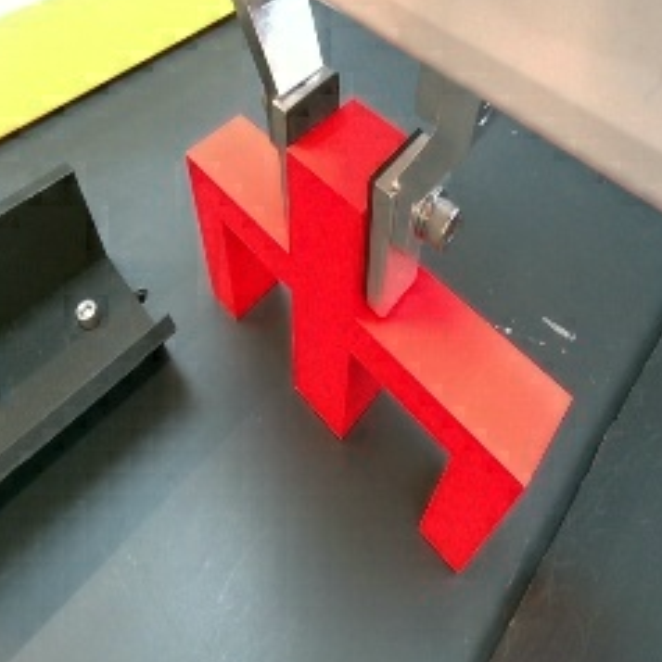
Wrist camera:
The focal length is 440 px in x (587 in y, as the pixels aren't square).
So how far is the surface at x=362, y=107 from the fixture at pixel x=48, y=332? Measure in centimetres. 17.1 centimetres
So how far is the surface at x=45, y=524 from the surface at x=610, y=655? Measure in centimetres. 20.7 centimetres
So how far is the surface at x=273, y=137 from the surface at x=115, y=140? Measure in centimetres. 20.5 centimetres
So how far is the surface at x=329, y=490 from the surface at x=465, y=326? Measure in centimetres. 8.0 centimetres
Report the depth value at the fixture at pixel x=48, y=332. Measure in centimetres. 20.7 centimetres
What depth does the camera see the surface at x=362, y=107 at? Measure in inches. 5.5 inches
